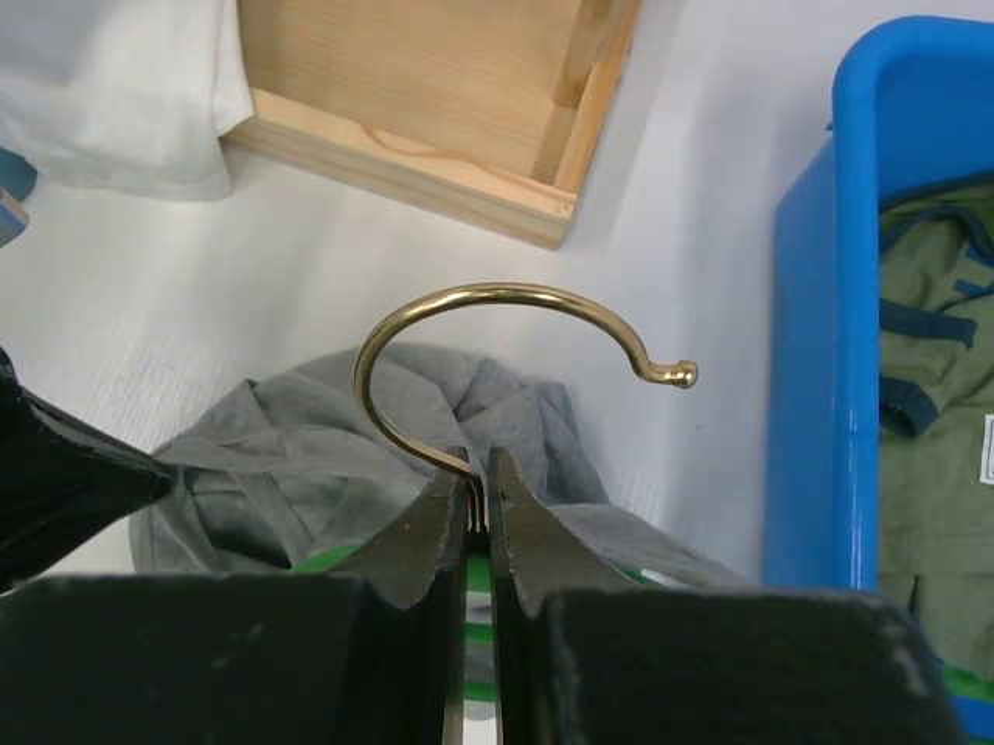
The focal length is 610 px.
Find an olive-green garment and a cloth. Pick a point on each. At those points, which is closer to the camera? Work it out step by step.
Olive-green garment: at (937, 249), depth ≈ 37.6 cm
Cloth: at (121, 92), depth ≈ 32.2 cm
Depths: 32.2 < 37.6
Closer: cloth
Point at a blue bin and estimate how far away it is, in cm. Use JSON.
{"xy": [912, 97], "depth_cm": 30.8}
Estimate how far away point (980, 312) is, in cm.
35.8
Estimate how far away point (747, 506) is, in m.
0.368
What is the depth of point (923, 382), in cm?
34.2
